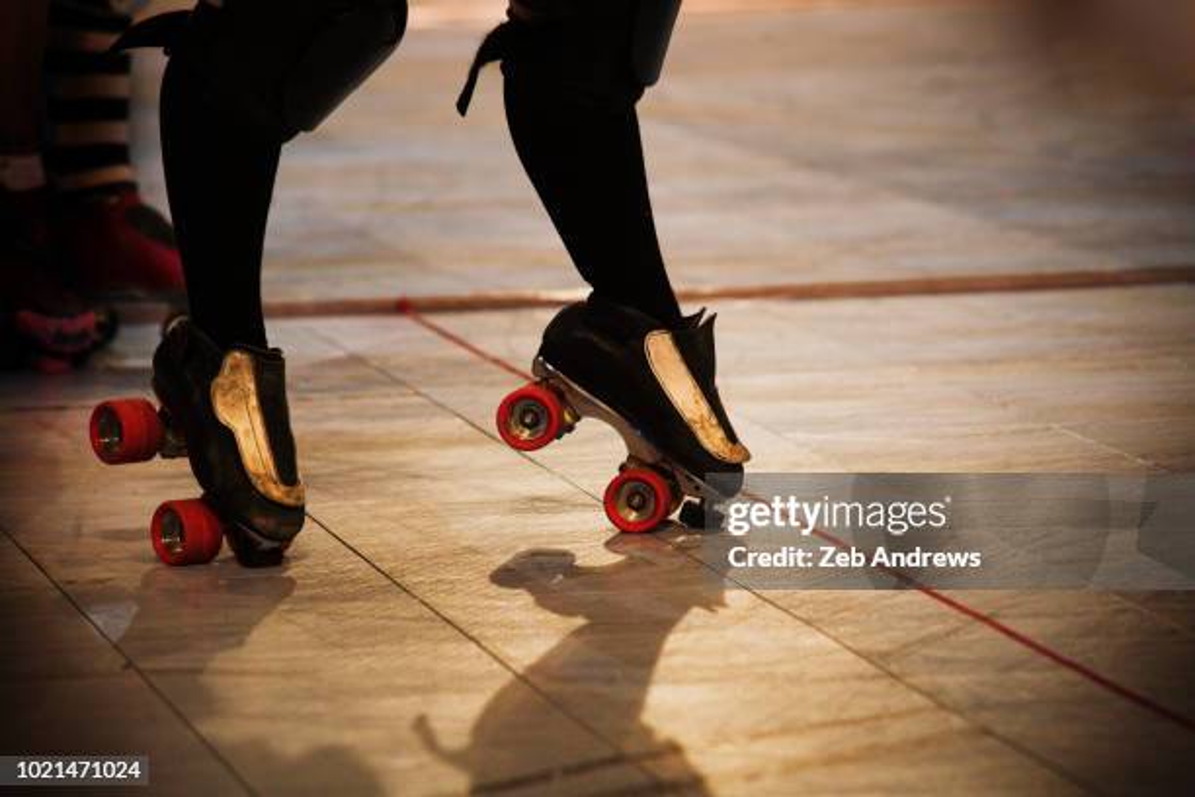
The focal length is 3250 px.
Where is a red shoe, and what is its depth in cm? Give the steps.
Pixel: (120, 247)
Endpoints: (59, 209), (182, 286)
Apparent span = √((182 − 59)² + (286 − 209)²) = 145 px
Real span ≈ 18.1 cm
Depth = focal length × real span ÷ apparent span = 3250 × 18.1 ÷ 145 = 405.7 cm
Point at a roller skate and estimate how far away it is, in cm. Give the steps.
Pixel: (635, 407)
Endpoints: (545, 331), (733, 495)
Apparent span = √((733 − 545)² + (495 − 331)²) = 249 px
Real span ≈ 23.9 cm
Depth = focal length × real span ÷ apparent span = 3250 × 23.9 ÷ 249 = 311.9 cm
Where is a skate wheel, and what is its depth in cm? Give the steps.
Pixel: (186, 532)
Endpoints: (151, 528), (223, 538)
Apparent span = √((223 − 151)² + (538 − 528)²) = 73 px
Real span ≈ 6.7 cm
Depth = focal length × real span ÷ apparent span = 3250 × 6.7 ÷ 73 = 298.3 cm
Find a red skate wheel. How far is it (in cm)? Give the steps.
Pixel: (125, 430)
Endpoints: (92, 432), (163, 430)
Apparent span = √((163 − 92)² + (432 − 430)²) = 71 px
Real span ≈ 6.7 cm
Depth = focal length × real span ÷ apparent span = 3250 × 6.7 ÷ 71 = 306.7 cm
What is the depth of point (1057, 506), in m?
3.176
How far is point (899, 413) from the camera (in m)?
3.574
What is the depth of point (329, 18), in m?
2.944
